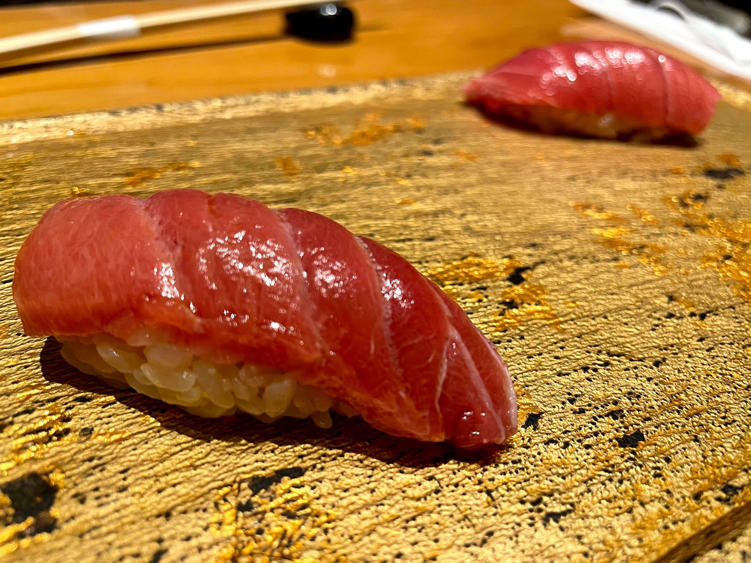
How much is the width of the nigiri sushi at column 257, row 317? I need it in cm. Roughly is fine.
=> Around 3 cm.
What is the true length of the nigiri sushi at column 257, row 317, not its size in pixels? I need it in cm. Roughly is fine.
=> Around 7 cm.
